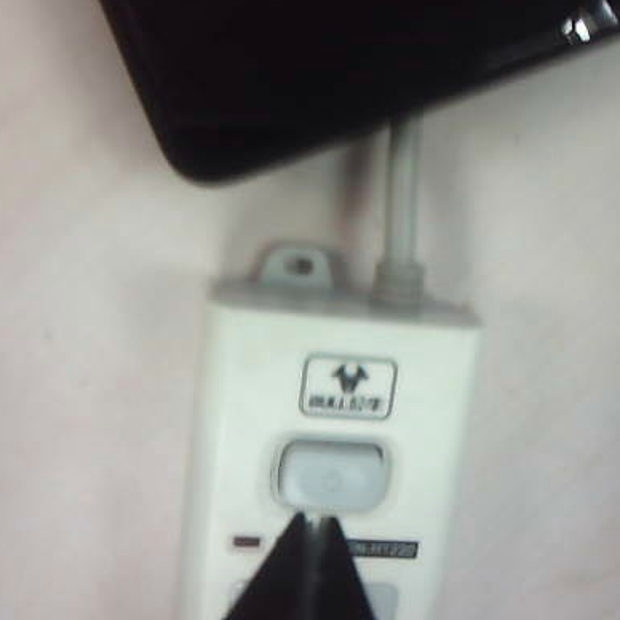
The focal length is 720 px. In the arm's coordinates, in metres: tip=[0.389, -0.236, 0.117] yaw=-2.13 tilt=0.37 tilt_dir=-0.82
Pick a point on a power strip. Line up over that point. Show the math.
Power strip: pixel (334, 392)
Where the gripper would land: (313, 396)
Gap right in the picture ≈ 0.004 m
Gap up in the picture ≈ 0.000 m
Picture right, in the arm's axes = (cos(yaw), sin(yaw)) = (cos(-2.13), sin(-2.13)) = (-0.531, -0.848)
Picture up, in the arm's axes = (-sin(yaw), cos(yaw)) = (0.848, -0.531)
Move = gap right × picture right + gap up × picture up = 0.004 × (-0.531, -0.848) + 0.000 × (0.848, -0.531) = (-0.002, -0.003) m
Goal = tip + move = (0.389, -0.236) + (-0.002, -0.003) = (0.387, -0.239) m
Length of the move = √((-0.002)² + (-0.003)²) = 0.004 m
Lined up already (within 0.02 m)? 0.004 < 0.02, so yes
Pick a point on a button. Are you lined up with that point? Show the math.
Button: pixel (328, 476)
Where the gripper would land: (313, 396)
Gap right in the picture ≈ 0.004 m
Gap up in the picture ≈ -0.018 m
Picture right, in the arm's axes = (cos(yaw), sin(yaw)) = (cos(-2.13), sin(-2.13)) = (-0.531, -0.848)
Picture up, in the arm's axes = (-sin(yaw), cos(yaw)) = (0.848, -0.531)
Move = gap right × picture right + gap up × picture up = 0.004 × (-0.531, -0.848) + (-0.018) × (0.848, -0.531) = (-0.017, 0.006) m
Goal = tip + move = (0.389, -0.236) + (-0.017, 0.006) = (0.372, -0.230) m
Length of the move = √((-0.017)² + 0.006²) = 0.018 m
Lined up (within 0.02 m)? 0.018 < 0.02, so yes
